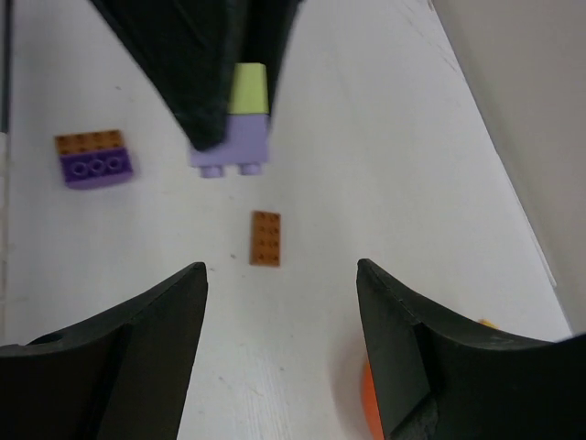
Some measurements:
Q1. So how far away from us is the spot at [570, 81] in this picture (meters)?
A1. 0.540 meters

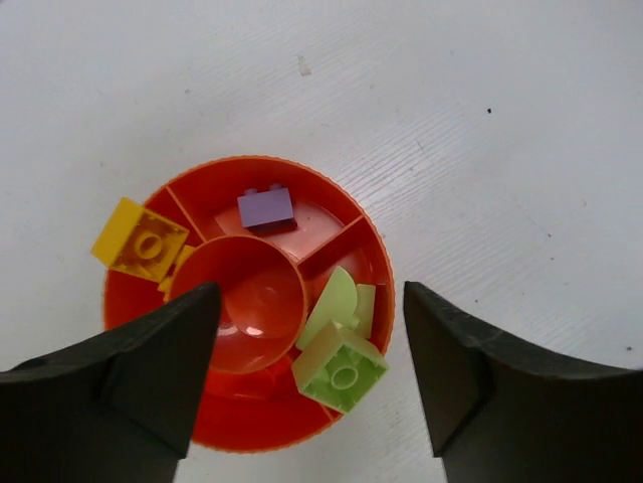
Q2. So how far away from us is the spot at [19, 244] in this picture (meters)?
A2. 0.298 meters

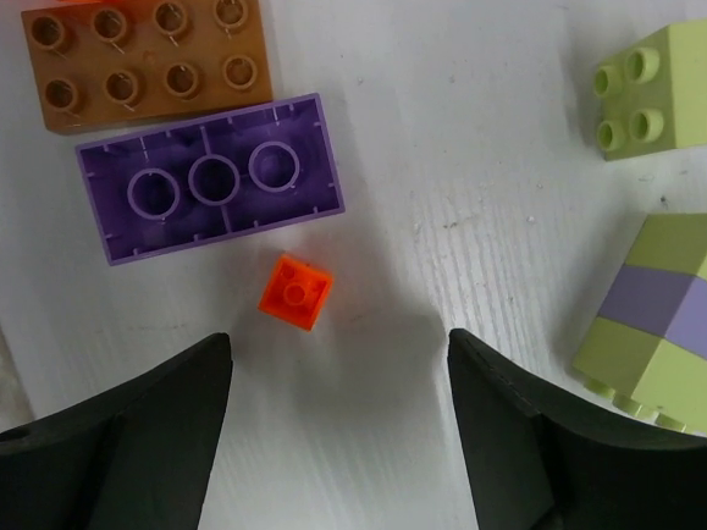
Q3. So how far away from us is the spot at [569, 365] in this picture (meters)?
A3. 0.162 meters

